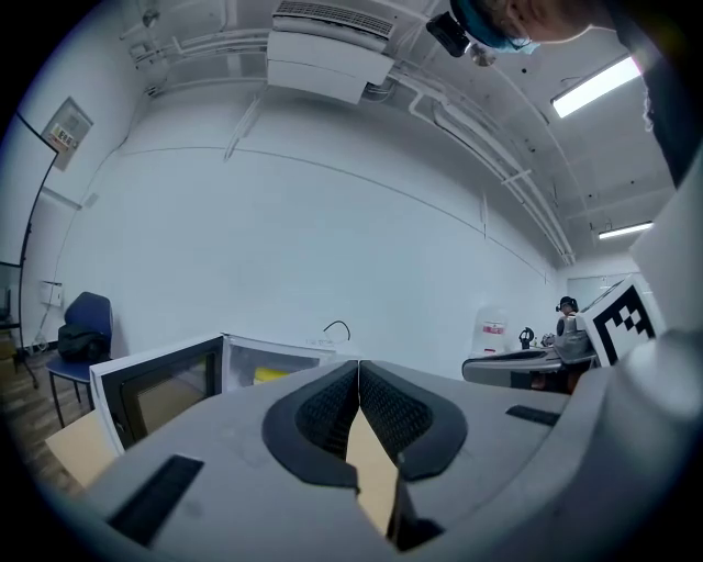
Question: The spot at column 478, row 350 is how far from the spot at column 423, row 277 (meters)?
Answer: distance from the spot at column 423, row 277 to the spot at column 478, row 350 is roughly 0.9m

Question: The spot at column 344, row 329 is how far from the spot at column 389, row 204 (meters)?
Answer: distance from the spot at column 389, row 204 to the spot at column 344, row 329 is roughly 1.0m

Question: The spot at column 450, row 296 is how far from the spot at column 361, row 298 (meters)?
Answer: distance from the spot at column 361, row 298 to the spot at column 450, row 296 is roughly 0.8m

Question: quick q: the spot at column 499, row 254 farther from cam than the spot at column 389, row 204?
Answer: yes

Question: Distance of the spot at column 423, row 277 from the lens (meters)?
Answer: In this image, the depth of the spot at column 423, row 277 is roughly 1.2m.

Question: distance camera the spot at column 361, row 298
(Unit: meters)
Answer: Relative to the camera, the spot at column 361, row 298 sits at a depth of 1.1m.

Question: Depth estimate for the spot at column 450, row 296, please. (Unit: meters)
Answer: Judging by eye, the spot at column 450, row 296 is 1.3m from the camera.

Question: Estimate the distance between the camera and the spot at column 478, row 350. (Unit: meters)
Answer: The camera is separated from the spot at column 478, row 350 by 1.3m.

